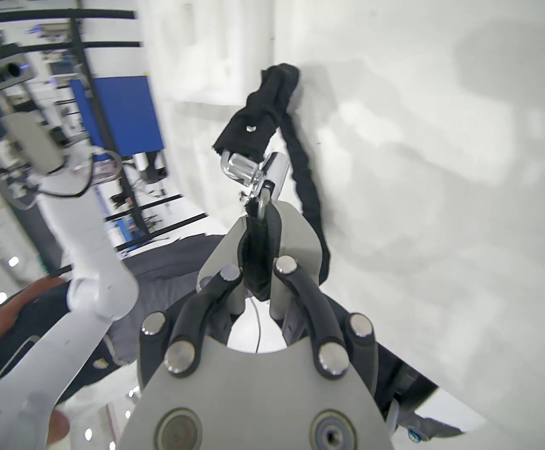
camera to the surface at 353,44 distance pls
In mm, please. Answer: 165 mm
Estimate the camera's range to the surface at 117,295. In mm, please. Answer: 435 mm
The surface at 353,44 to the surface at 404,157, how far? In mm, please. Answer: 105 mm
